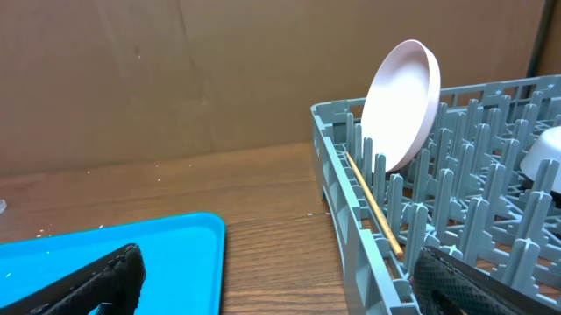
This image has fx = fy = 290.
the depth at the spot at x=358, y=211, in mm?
I'd say 239 mm.

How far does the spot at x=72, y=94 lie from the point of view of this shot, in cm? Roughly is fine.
58 cm from the camera.

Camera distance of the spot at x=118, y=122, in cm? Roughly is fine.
It's about 61 cm away.

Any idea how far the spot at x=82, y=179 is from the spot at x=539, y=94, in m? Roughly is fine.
About 0.88 m, straight-line.

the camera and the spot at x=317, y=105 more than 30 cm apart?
Yes

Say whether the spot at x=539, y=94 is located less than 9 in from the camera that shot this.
No

